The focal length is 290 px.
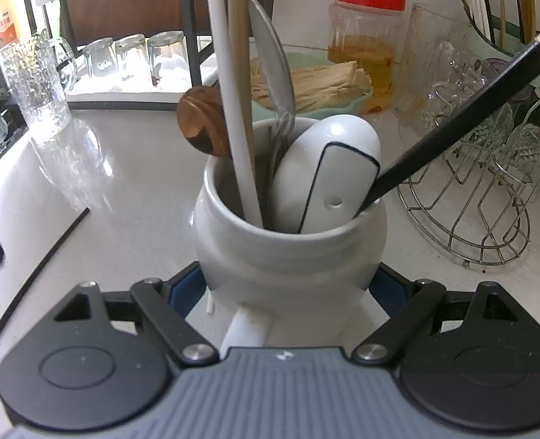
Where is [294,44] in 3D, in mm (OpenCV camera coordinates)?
(35, -265, 388)

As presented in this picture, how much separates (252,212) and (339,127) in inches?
1.49

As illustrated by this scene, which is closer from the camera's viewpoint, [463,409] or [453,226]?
[463,409]

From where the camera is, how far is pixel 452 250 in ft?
0.71

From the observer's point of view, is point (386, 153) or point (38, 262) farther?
point (386, 153)

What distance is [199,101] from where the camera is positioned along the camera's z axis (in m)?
0.09

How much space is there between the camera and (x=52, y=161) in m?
0.30

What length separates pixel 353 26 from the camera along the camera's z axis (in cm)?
27.8

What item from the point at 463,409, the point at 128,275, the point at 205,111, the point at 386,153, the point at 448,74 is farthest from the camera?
the point at 386,153

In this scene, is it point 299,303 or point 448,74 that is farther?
point 448,74

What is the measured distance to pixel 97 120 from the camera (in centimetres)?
34.9

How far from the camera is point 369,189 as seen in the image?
8.1 centimetres

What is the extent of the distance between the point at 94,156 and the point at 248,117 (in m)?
0.30

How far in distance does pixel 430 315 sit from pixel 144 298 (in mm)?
80

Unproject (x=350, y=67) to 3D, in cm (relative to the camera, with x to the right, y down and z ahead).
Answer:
(7.2, -13.6, 23.1)

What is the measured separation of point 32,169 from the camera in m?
0.29

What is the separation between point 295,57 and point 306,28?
0.09 meters

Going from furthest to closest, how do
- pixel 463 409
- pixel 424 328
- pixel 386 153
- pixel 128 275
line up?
pixel 386 153 → pixel 128 275 → pixel 424 328 → pixel 463 409

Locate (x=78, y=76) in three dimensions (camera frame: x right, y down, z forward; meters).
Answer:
(-0.320, -0.225, 0.365)

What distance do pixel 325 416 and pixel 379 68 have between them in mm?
363

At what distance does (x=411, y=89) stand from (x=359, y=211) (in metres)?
0.33

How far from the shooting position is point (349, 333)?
0.18 m

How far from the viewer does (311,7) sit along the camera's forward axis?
334 mm
